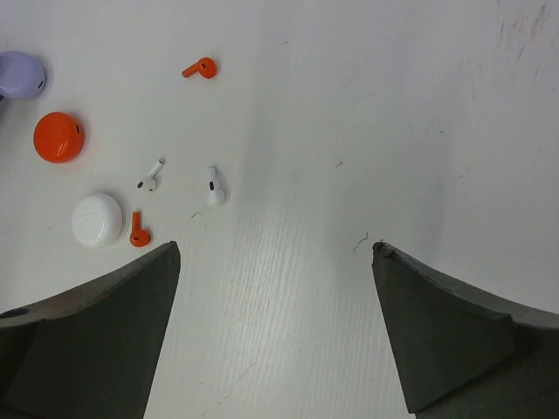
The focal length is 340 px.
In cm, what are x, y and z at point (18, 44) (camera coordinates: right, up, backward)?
(-28.2, 17.9, -36.5)

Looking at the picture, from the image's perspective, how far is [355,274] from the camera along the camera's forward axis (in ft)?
0.796

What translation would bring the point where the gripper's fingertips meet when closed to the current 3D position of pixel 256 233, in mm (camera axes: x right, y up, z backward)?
(-16, -1, -118)

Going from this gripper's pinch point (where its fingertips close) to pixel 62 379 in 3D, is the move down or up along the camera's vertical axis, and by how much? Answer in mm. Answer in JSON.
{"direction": "down", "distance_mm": 18}

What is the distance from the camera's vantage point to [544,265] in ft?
0.681

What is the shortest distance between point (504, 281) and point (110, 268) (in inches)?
12.28

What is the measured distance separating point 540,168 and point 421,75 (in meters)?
0.097

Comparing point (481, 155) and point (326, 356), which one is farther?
point (326, 356)

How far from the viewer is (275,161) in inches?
10.48

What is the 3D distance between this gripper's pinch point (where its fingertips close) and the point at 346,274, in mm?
111

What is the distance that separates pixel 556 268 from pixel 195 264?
251 mm

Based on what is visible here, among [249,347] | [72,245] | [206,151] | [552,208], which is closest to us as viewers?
[552,208]

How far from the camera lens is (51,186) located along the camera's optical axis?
0.338m

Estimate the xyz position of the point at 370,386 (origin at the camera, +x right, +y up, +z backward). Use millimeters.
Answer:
(63, -122, -235)

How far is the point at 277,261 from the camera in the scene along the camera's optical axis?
261 millimetres

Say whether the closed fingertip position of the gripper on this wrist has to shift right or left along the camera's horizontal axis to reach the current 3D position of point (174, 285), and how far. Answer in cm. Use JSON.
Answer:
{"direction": "left", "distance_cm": 4.2}

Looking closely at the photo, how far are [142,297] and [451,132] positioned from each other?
216 millimetres

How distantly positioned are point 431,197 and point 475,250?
44 millimetres

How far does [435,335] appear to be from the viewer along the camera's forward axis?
0.090 meters

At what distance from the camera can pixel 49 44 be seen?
35.1 cm

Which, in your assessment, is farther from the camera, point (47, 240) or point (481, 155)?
point (47, 240)

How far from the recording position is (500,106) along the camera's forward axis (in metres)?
0.220

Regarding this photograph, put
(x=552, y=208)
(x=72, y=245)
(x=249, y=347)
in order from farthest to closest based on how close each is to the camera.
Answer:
1. (x=72, y=245)
2. (x=249, y=347)
3. (x=552, y=208)

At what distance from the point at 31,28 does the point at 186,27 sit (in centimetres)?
19.4

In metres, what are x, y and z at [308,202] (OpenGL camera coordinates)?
(0.022, 0.006, -0.256)

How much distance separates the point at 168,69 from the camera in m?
0.303

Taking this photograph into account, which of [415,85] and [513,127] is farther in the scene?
[415,85]
